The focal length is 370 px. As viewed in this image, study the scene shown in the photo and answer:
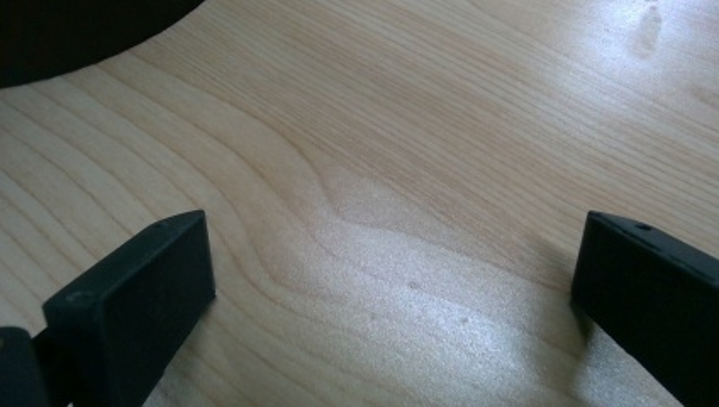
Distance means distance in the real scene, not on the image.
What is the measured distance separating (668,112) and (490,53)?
62mm

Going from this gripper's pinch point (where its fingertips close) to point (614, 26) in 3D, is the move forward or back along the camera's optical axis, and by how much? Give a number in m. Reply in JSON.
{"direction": "forward", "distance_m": 0.028}

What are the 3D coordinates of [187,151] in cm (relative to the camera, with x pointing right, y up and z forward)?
(-5.5, 1.6, 11.7)

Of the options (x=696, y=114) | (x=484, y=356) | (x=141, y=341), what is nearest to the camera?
(x=141, y=341)

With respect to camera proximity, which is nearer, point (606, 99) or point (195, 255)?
point (195, 255)

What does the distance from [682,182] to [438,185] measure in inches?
2.93

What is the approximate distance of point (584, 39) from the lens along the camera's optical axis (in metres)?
0.137

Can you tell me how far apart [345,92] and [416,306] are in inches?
2.94

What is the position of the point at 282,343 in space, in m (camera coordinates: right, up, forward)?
(-0.019, -0.035, 0.092)

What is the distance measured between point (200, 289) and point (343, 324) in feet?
0.117

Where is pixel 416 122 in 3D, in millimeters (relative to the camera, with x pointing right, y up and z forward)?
(19, 26, 121)

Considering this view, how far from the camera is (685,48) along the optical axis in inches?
5.29

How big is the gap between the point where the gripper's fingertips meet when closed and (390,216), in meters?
0.006

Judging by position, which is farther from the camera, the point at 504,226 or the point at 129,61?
the point at 129,61

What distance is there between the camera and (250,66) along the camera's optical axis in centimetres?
13.2

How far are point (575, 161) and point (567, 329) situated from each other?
5.2cm

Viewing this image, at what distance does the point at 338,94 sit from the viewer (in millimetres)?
127

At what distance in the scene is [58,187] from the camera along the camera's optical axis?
4.40 inches

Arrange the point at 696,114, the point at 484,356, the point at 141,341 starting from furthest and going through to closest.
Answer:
1. the point at 696,114
2. the point at 484,356
3. the point at 141,341

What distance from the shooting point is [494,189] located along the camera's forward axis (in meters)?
0.110

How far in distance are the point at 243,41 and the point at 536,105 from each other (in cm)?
10.8

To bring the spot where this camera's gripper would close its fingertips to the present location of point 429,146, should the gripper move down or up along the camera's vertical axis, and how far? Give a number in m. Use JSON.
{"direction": "up", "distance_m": 0.024}

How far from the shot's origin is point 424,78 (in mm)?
129

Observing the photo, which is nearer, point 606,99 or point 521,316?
point 521,316

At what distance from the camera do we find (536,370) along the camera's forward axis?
0.292ft

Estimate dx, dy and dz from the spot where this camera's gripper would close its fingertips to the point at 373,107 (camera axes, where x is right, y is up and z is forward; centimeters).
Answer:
(-0.4, 3.9, 1.2)

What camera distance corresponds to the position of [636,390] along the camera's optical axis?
87mm
